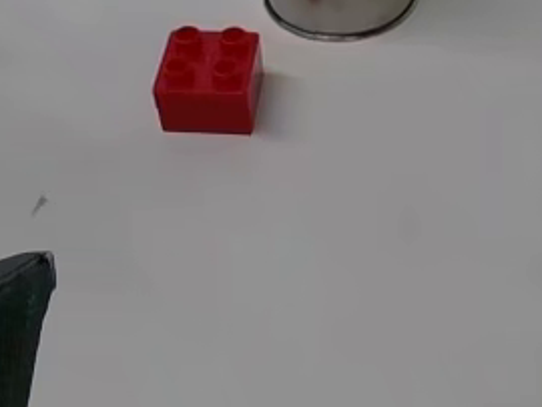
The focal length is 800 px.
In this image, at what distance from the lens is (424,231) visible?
0.772ft

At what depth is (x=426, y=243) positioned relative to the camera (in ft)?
0.761

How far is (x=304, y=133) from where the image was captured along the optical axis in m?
0.266

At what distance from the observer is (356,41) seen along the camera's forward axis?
296 mm

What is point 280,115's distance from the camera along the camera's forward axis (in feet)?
0.895

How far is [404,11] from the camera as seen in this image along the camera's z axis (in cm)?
30.3

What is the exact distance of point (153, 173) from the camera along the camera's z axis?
0.847 ft

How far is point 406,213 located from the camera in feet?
0.790

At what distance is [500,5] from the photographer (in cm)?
30.3
